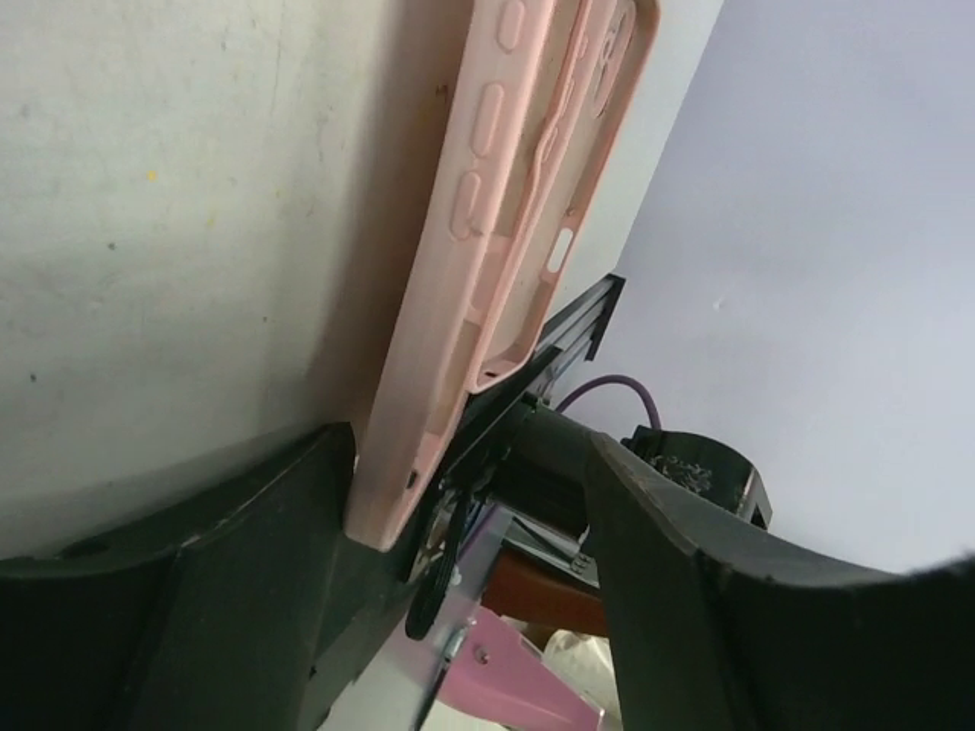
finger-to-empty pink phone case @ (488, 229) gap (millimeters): 58
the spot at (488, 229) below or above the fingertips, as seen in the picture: above
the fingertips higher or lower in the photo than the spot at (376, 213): lower
